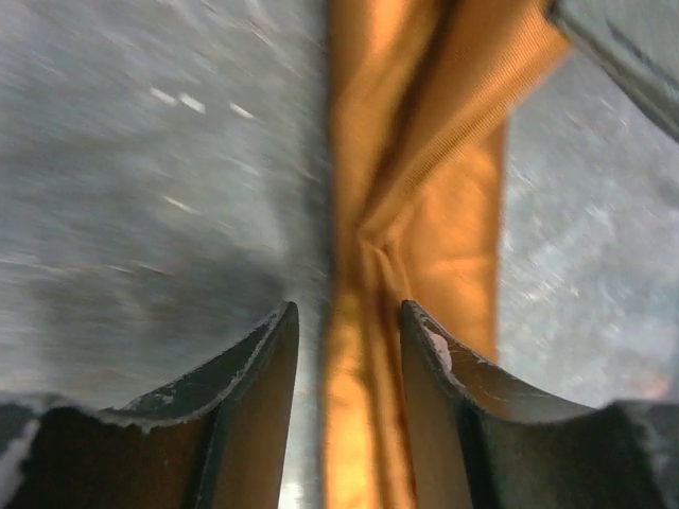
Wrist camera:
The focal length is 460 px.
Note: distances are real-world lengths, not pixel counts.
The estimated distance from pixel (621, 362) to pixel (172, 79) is 14 in.
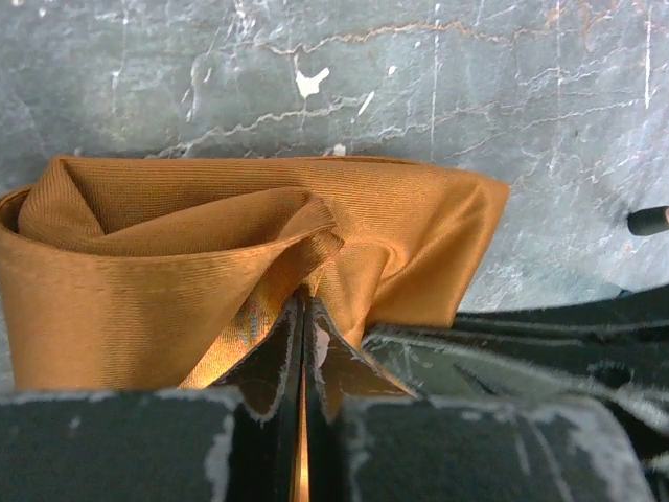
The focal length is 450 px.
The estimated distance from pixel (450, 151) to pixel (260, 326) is 4 in.
